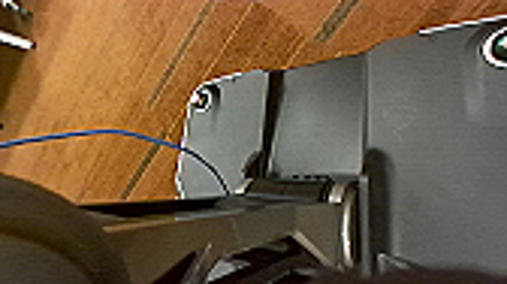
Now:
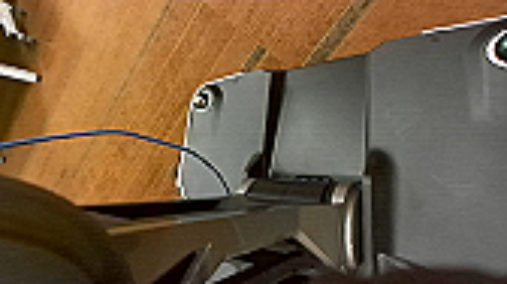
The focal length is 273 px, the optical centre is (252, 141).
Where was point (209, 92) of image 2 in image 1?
[208, 92]
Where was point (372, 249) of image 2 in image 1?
[369, 248]
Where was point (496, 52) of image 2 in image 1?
[493, 52]
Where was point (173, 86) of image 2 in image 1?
[171, 85]
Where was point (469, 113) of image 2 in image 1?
[465, 113]
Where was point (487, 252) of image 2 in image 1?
[483, 251]
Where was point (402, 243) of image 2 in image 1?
[401, 242]
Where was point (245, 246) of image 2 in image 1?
[243, 244]
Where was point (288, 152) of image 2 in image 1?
[286, 152]
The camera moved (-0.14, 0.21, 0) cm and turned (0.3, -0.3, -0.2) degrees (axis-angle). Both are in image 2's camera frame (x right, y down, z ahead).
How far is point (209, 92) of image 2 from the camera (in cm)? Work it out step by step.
Match in image 1: (208, 92)
Lens distortion: small
Without the rotation = (208, 92) rotated by (-0.3, 0.3, 0.2) degrees = (210, 93)
Parallax in x = 210 − 209 = 1 px, too small to triangulate
Depth by eye ≈ 63.7 cm
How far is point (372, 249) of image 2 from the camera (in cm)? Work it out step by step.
Match in image 1: (369, 248)
Lens distortion: small
Without the rotation = (369, 248) rotated by (-0.3, 0.3, 0.2) degrees = (371, 250)
Parallax in x = 371 − 372 = -1 px, too small to triangulate
Depth by eye ≈ 36.1 cm
